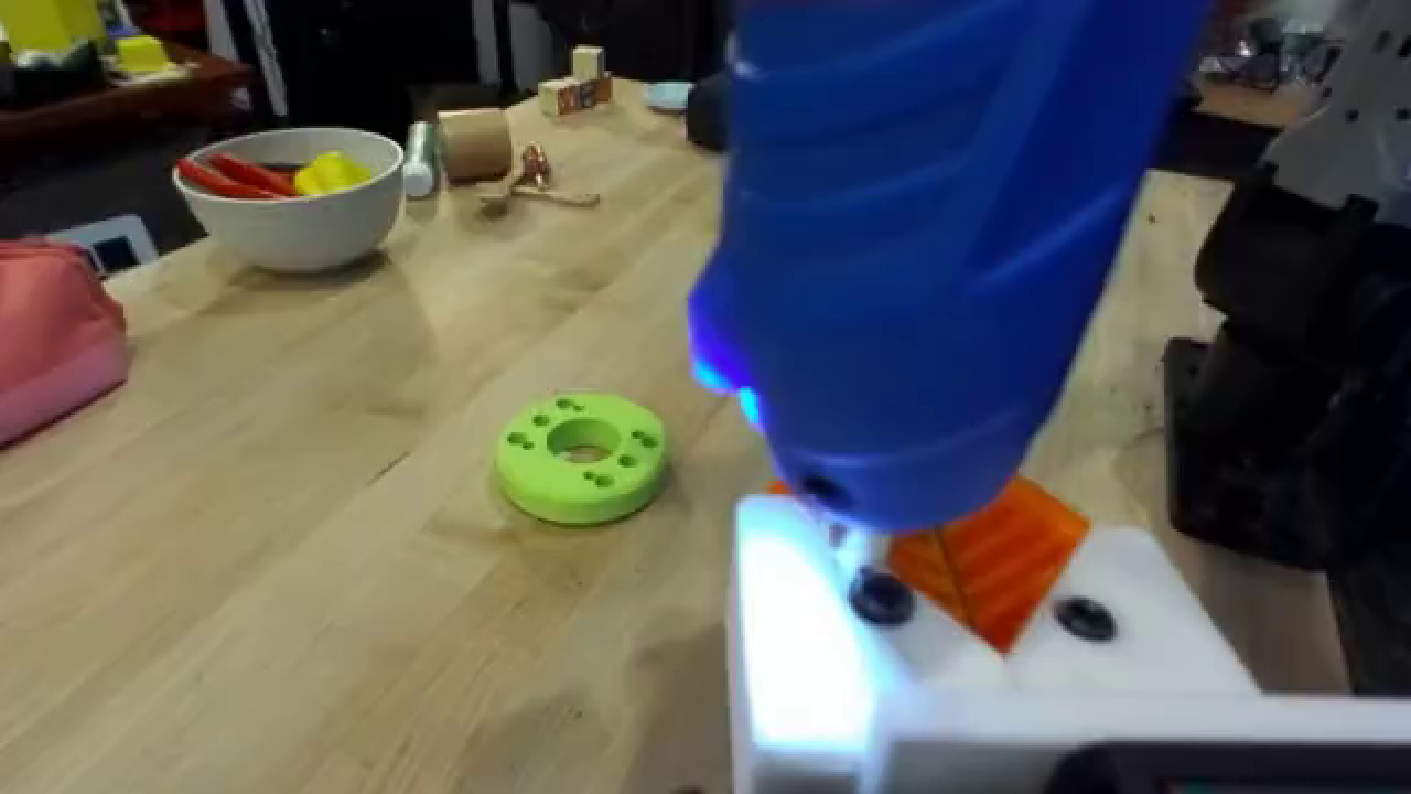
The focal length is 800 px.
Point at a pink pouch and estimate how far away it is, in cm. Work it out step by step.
Pixel: (67, 360)
Edge pixels: (65, 245), (65, 413)
Span in the image = 413 − 245 = 168 px
Real span ≈ 9.6 cm
Distance = focal length × real span / span in the image = 800 × 9.6 / 168 = 45.7 cm
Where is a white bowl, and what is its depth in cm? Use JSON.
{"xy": [296, 234], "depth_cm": 54.1}
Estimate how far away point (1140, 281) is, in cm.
63.3
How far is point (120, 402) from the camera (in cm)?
46.0
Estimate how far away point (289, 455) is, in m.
0.43
